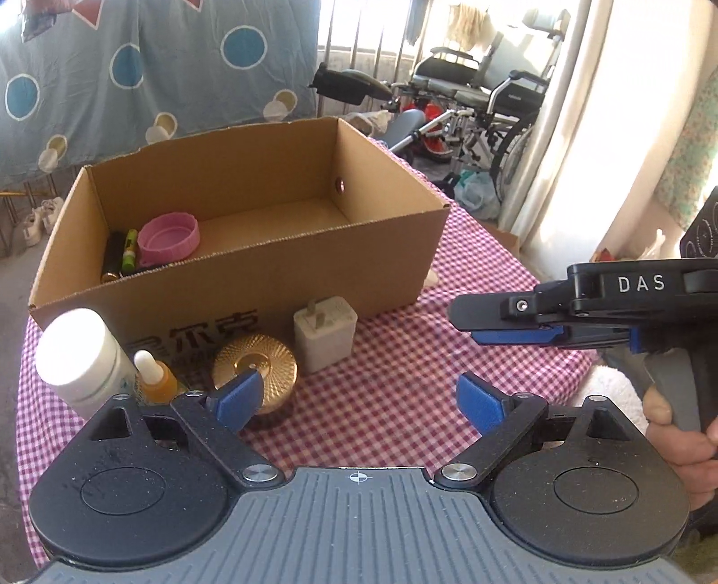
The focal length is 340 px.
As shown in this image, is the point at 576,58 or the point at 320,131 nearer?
the point at 320,131

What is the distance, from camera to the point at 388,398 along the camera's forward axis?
0.25 meters

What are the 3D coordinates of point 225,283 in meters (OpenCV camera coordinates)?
(-0.080, -0.007, 0.187)

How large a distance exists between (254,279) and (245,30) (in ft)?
4.85

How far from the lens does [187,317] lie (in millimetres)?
191

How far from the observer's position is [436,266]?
1.193 feet

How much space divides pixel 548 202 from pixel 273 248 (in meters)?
1.16

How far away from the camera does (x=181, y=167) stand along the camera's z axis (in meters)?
0.31

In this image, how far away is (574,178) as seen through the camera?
3.015 feet

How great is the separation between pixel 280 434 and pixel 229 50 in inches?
60.31

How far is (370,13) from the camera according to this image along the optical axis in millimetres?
1241

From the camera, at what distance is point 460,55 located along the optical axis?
1278 millimetres

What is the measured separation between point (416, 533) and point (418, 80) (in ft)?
5.07

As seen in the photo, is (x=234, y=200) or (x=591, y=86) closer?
(x=234, y=200)

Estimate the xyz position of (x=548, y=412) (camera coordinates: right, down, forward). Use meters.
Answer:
(0.056, 0.035, 0.085)

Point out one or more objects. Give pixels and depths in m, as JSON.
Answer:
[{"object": "folded wheelchair", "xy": [493, 94], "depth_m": 0.989}]

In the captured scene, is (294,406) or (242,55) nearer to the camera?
(294,406)

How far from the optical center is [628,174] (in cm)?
74.2
